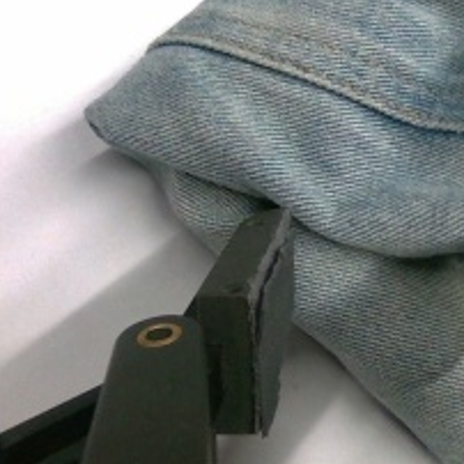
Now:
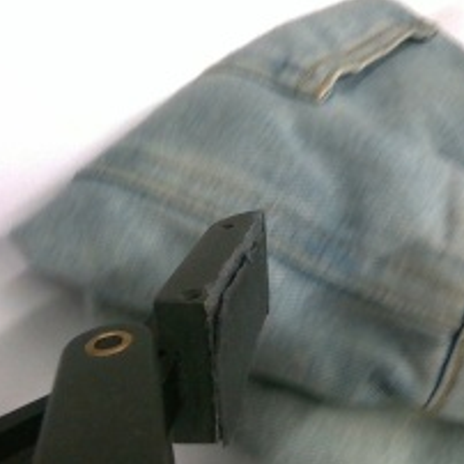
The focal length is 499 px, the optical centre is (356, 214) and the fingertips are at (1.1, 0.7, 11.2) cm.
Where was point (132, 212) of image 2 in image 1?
[214, 75]
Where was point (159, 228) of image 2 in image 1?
[247, 90]
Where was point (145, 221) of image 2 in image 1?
[231, 83]
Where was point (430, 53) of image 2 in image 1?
out of view
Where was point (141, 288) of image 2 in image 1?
[227, 158]
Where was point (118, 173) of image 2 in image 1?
[194, 39]
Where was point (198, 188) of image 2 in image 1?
[284, 47]
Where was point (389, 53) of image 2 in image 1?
out of view
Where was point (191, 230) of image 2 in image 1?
[282, 89]
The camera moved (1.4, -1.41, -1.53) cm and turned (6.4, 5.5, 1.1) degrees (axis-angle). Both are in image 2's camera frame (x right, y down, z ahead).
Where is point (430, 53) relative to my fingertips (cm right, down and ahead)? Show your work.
Same point in image 1: out of view, so can't triangulate
Estimated depth ≈ 21.0 cm
Right of the camera = (x - centre x) × depth / focal length = (430 - 356) × 21.0 / 499 = 3.1 cm
Down from the camera = (y - centre y) × depth / focal length = (53 - 214) × 21.0 / 499 = -6.8 cm
Offset = (right, down, depth) - fingertips = (3.1, -6.8, 21.0) - (1.1, 0.7, 11.2) = (2.0, -7.5, 9.8) cm
Between the fingers? no
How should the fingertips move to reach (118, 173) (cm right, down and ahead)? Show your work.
Same point in image 1: (194, 39)
Lens distortion: small
Without the rotation = (194, 39) rotated by (-6.4, -5.5, -1.1) degrees = (143, 98)
Parallax in y = 98 - 173 = -75 px
Pixels from centre = 98 - 214 = -116 px
Depth = (focal length × move down - pixels from centre × move ahead) / parallax = (499 × (-1.41) - (-116) × (-1.53)) / (-75) = (-703.59 - 177.48) / (-75) = -881.07 / (-75) = 11.7 cm
Right of the camera = (x - centre x) × depth / focal length = (118 - 356) × 11.7 / 499 = -5.6 cm
Down from the camera = (y - centre y) × depth / focal length = (173 - 214) × 11.7 / 499 = -1.0 cm
Offset = (right, down, depth) - fingertips = (-5.6, -1.0, 11.7) - (1.1, 0.7, 11.2) = (-6.7, -1.7, 0.5) cm
Between the fingers? no
